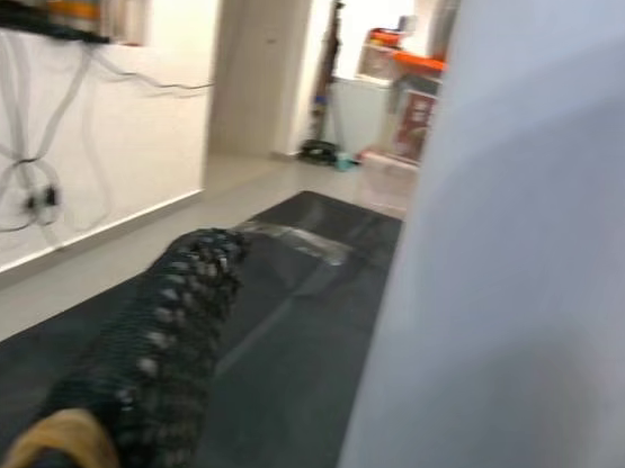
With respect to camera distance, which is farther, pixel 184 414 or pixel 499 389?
pixel 184 414

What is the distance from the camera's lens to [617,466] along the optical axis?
0.051 meters

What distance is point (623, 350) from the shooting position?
47 millimetres

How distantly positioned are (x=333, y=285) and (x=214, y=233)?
42.8 centimetres

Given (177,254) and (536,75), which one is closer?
(536,75)

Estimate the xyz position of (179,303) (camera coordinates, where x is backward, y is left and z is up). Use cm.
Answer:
(-7.7, 2.2, -1.2)

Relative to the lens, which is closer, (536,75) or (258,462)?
(536,75)

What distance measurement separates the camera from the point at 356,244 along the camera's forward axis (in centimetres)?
63.6

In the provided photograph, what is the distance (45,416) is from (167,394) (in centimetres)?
1.6

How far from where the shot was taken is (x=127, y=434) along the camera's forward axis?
0.066 meters

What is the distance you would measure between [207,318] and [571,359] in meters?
0.058

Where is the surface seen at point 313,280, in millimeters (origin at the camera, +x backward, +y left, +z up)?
(-519, -2, -52)

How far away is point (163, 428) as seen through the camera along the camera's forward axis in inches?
2.78

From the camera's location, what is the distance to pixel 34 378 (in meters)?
0.319

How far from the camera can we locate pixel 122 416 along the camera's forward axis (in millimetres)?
66

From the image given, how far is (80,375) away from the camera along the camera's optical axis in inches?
2.75
